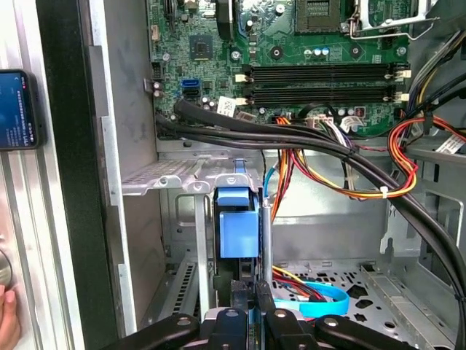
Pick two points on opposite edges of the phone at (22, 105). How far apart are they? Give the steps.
True size ≈ 7.9 cm
Endpoints: (22, 70), (22, 149)
Size in pixels = 149 − 70 = 79 px
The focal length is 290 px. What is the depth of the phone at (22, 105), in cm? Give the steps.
Distance from the camera = focal length × true size / size in pixels = 290 × 7.9 / 79 = 29.0 cm
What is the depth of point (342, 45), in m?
0.27
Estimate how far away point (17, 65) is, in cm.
29.1
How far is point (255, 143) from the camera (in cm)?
21.8
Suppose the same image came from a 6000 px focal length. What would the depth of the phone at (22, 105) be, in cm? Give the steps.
Distance from the camera = focal length × true size / size in pixels = 6000 × 7.9 / 79 = 600.0 cm
